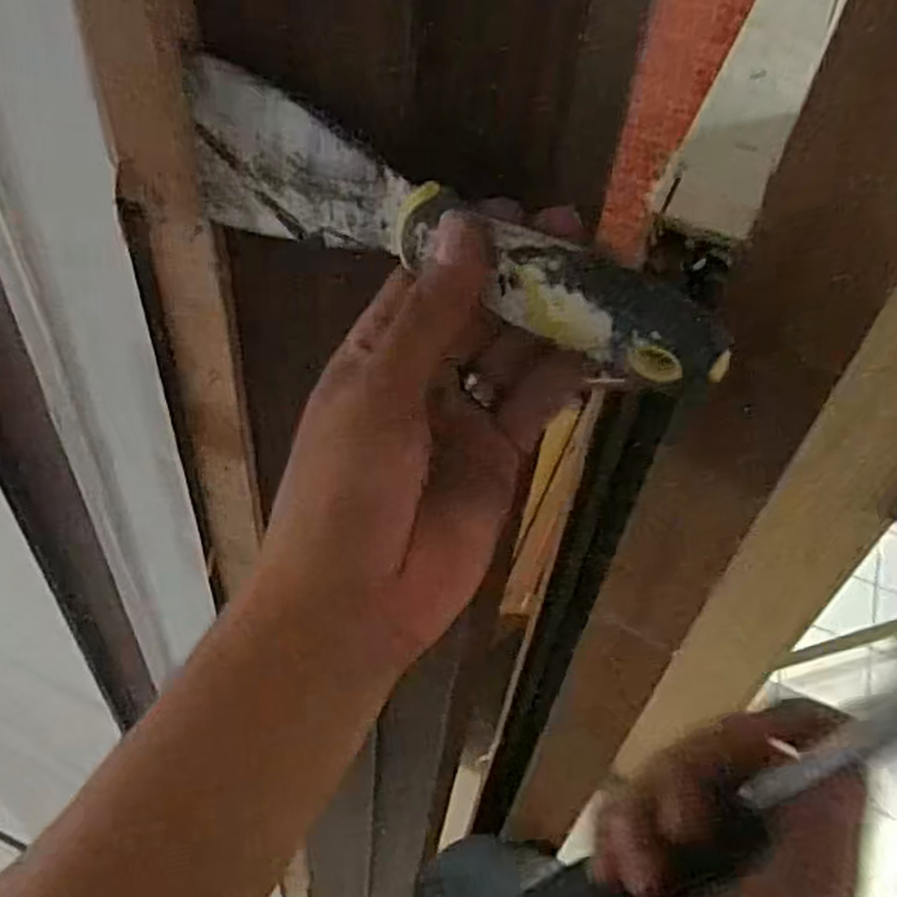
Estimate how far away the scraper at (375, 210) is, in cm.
25.5
